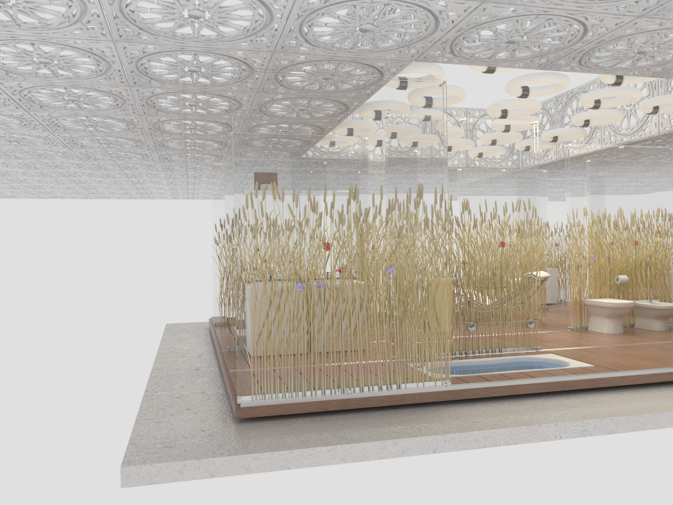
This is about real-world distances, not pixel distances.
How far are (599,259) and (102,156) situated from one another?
7.95 m

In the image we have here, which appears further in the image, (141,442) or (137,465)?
(141,442)

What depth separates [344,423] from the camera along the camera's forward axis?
451cm

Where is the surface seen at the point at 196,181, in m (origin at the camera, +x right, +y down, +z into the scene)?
(-3.21, -1.62, 13.33)

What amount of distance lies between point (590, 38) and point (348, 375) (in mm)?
3267

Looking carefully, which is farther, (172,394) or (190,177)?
(190,177)

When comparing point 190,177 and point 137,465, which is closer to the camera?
point 137,465

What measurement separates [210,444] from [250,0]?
9.86 ft

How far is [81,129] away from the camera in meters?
7.55

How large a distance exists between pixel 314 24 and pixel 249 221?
1529mm

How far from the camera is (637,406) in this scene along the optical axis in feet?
16.0

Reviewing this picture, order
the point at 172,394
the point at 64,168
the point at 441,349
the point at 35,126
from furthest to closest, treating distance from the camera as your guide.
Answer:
1. the point at 64,168
2. the point at 35,126
3. the point at 172,394
4. the point at 441,349

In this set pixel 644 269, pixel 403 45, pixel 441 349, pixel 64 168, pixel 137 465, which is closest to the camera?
pixel 137 465

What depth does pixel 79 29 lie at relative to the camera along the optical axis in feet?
13.8

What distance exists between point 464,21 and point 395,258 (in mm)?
1879

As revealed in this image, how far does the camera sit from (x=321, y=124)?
4.68 m

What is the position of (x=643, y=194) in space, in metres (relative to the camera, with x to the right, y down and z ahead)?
(4.44, -0.83, 8.42)

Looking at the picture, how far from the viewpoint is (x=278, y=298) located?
15.1 ft

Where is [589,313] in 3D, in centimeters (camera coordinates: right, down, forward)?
(355, 86, 817)

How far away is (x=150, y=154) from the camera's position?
9.56 meters

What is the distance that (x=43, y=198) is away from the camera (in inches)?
653

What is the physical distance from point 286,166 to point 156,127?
3.56 m

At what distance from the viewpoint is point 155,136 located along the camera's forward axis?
8055 millimetres
